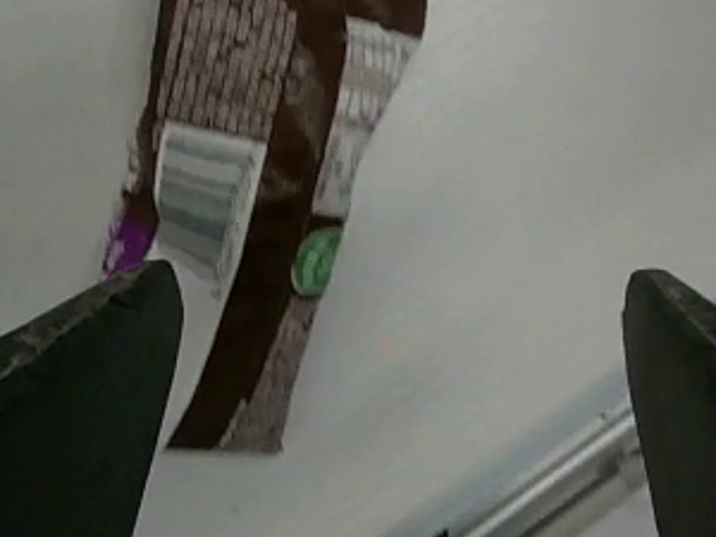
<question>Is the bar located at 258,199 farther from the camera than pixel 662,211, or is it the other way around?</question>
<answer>pixel 662,211</answer>
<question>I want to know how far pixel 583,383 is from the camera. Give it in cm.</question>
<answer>roughly 28.0 centimetres</answer>
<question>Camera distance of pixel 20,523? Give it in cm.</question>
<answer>roughly 10.1 centimetres</answer>
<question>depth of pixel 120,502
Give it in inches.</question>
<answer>roughly 5.2 inches</answer>
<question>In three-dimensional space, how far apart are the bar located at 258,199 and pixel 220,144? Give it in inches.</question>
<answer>roughly 0.6 inches</answer>
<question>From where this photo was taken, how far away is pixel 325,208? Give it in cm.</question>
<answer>roughly 20.6 centimetres</answer>
